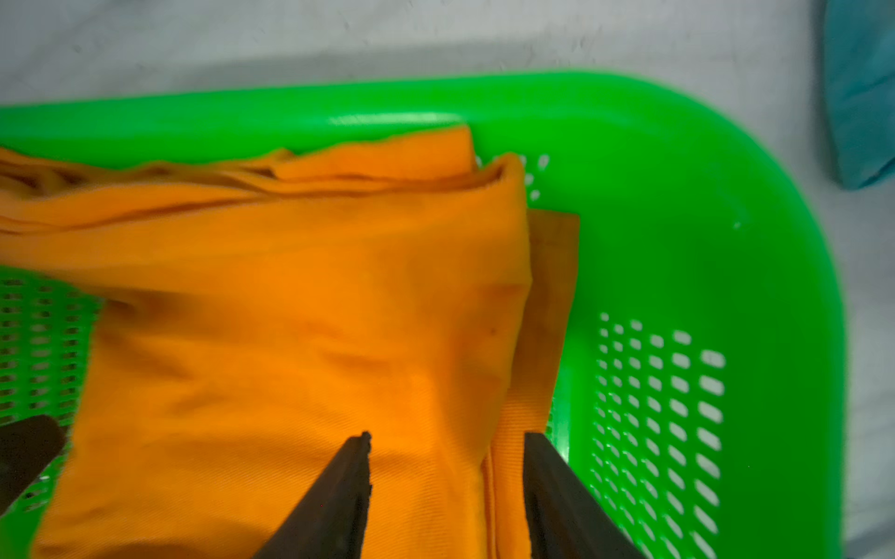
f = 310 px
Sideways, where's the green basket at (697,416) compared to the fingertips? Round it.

3 in right.

